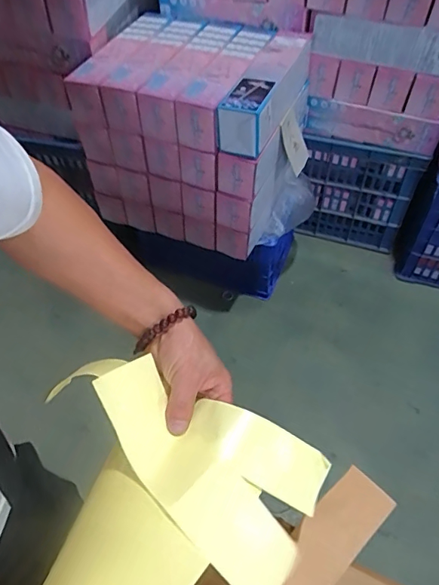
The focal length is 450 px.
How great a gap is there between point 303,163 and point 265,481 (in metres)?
1.041

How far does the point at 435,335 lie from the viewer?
1461 millimetres

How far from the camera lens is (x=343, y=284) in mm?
1635

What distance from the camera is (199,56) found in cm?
118.1

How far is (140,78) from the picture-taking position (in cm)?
108.7

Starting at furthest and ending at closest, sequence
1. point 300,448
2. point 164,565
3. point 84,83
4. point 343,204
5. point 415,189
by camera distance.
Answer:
1. point 343,204
2. point 415,189
3. point 84,83
4. point 300,448
5. point 164,565

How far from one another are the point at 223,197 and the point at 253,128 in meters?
0.201

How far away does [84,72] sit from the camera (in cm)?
112.4

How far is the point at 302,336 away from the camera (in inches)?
59.18

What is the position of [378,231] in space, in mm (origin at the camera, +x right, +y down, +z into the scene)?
(594, -230, 1681)

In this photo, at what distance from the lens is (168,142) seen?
3.628 feet

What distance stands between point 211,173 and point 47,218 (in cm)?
76.1

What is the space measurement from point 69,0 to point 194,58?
32.6 cm

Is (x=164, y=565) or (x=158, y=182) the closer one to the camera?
(x=164, y=565)

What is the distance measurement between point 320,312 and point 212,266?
0.409m

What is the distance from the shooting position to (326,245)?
1.762 meters

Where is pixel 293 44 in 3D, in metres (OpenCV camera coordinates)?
(0.196, -0.663, 1.198)

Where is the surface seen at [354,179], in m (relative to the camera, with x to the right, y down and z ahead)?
(0.471, -0.394, 1.572)

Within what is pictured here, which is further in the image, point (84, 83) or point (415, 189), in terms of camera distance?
point (415, 189)

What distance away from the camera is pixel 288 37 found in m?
1.214

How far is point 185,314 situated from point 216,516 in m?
0.175

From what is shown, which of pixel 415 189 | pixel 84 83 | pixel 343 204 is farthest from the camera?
pixel 343 204

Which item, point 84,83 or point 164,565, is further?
point 84,83
